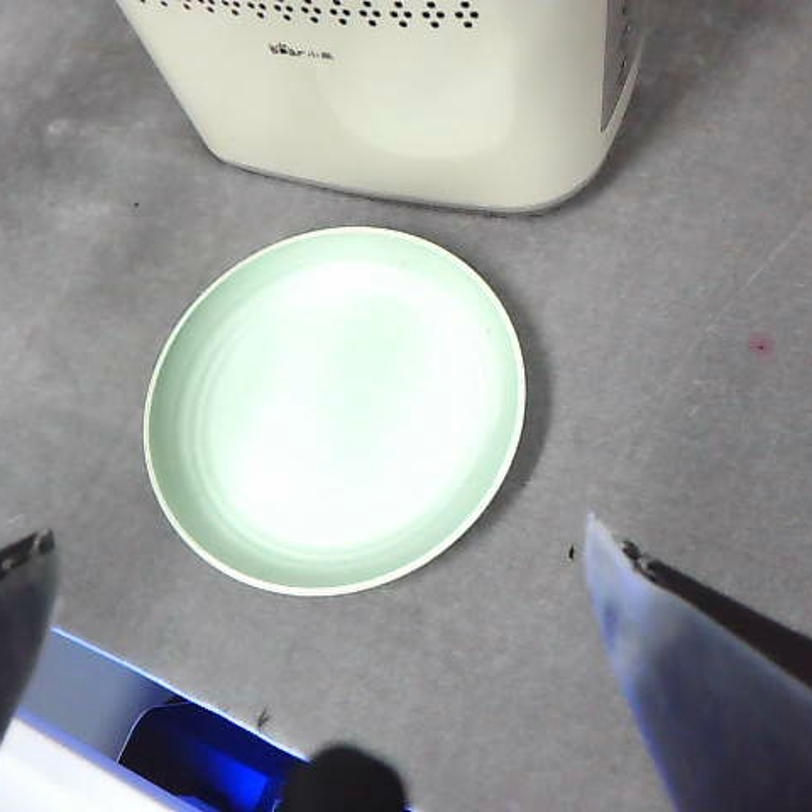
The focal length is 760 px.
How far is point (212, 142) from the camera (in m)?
0.453
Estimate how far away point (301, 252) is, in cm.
42.5
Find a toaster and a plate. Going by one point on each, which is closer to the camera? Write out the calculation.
Toaster: pixel (438, 102), depth ≈ 34.1 cm
Plate: pixel (337, 396), depth ≈ 40.6 cm
Comparison: 34.1 < 40.6
Answer: toaster
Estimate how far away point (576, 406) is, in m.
0.374
